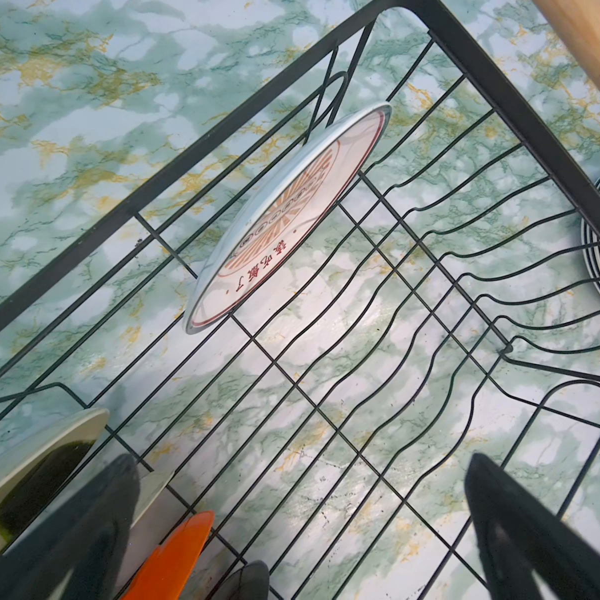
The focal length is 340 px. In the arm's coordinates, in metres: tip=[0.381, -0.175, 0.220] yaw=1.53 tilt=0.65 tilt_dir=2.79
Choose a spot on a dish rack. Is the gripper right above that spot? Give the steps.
Dish rack: pixel (430, 340)
Spot straight below the gripper: (243, 378)
Offset right in the image ≈ 0.182 m
Offset up in the image ≈ 0.027 m
Image right, in the arm's axes = (cos(yaw), sin(yaw)) = (cos(1.53), sin(1.53)) = (0.041, 0.999)
Image up, in the arm's axes = (-sin(yaw), cos(yaw)) = (-0.999, 0.041)
Move = offset right × image right + offset up × image up = 0.182 × (0.041, 0.999) + 0.027 × (-0.999, 0.041) = (-0.020, 0.183) m
New position = tip + move = (0.381, -0.175) + (-0.020, 0.183) = (0.361, 0.008) m
Distance to move = √((-0.020)² + 0.183²) = 0.184 m
Lined up (within 0.02 m)? 0.184 ≥ 0.02, so no
